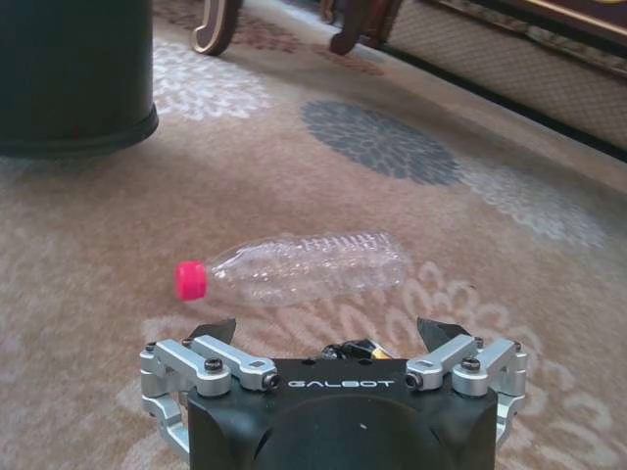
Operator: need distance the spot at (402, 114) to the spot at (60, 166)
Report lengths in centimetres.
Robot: Close to 86.6 centimetres.
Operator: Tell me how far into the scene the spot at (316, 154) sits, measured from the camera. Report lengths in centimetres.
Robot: Its depth is about 66.6 centimetres.
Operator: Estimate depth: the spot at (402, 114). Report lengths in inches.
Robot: The camera is 41.5 inches from the spot at (402, 114).
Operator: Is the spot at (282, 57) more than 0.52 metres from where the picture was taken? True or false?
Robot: True.
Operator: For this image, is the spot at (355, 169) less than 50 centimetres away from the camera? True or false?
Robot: False.
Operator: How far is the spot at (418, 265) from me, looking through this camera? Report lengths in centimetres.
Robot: The spot at (418, 265) sits about 48.9 centimetres away.
